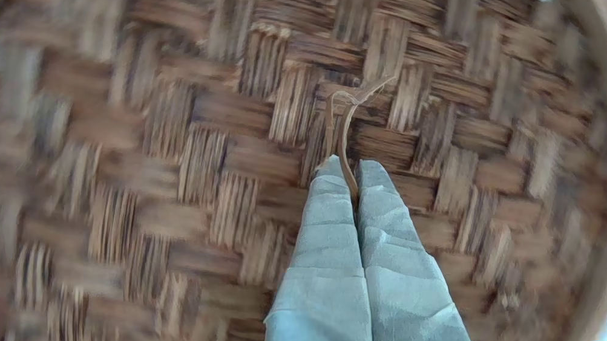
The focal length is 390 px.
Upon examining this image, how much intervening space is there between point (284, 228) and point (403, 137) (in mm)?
66

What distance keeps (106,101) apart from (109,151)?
0.020 m

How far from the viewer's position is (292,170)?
0.172m

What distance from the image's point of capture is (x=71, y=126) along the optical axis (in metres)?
0.159

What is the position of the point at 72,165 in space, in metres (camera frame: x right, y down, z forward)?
(-0.093, -0.002, 0.160)

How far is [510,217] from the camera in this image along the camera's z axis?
0.584 feet

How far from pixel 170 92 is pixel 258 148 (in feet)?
0.138

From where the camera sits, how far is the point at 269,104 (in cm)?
16.7

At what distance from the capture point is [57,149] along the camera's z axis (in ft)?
0.521

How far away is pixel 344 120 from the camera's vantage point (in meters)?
0.168

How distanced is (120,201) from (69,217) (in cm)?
2.1

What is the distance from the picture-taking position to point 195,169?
0.549 feet

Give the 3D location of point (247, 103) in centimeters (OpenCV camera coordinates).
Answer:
(-2.3, -2.8, 16.7)

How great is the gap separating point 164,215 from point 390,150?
0.334 ft

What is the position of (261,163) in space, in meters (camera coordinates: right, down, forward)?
(-0.018, -0.003, 0.170)

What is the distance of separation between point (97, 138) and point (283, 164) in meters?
0.075

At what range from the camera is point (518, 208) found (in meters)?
0.178

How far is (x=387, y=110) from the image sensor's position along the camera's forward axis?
0.170 meters
